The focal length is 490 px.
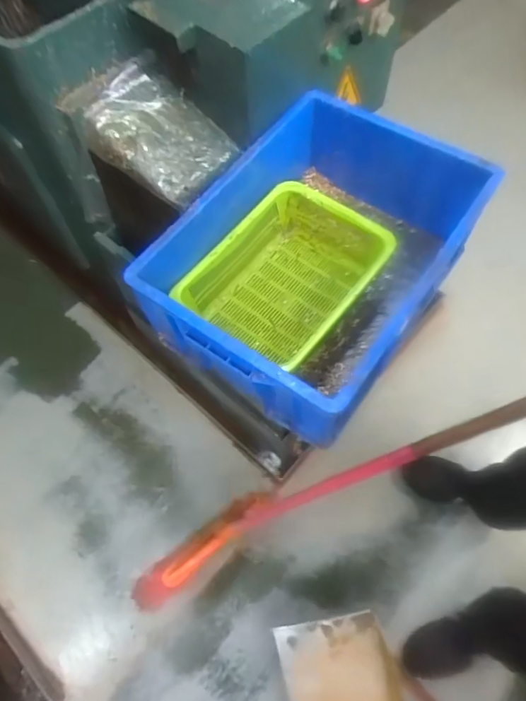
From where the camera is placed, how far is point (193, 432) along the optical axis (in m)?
1.234

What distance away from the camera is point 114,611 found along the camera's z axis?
3.533 feet

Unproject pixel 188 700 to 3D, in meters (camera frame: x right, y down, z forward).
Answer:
(-0.154, 0.721, 1.014)

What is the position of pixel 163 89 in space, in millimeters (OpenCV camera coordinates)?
(-162, -427, 806)

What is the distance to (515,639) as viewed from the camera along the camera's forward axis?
91.3cm

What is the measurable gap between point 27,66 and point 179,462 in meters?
0.860

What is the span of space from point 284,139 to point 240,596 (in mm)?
946

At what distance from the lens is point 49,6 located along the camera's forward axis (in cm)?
92.0

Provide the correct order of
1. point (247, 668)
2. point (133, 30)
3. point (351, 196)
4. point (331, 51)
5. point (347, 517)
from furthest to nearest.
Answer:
1. point (347, 517)
2. point (247, 668)
3. point (351, 196)
4. point (331, 51)
5. point (133, 30)

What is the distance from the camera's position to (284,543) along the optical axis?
1.147 metres

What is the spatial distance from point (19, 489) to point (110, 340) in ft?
1.408

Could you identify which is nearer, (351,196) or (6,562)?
(351,196)

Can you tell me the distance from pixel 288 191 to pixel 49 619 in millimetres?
1017

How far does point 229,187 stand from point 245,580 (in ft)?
2.789

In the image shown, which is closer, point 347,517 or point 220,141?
point 220,141

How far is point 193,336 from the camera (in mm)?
640

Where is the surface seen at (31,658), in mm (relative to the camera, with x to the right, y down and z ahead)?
(-475, 633, 1010)

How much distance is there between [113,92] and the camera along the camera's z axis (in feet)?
2.545

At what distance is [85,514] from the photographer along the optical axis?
1167mm

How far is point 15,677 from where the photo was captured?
38.12 inches

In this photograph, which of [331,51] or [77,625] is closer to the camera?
[331,51]

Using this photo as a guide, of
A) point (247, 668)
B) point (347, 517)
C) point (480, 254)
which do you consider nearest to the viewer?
point (247, 668)

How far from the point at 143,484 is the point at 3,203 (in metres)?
0.840
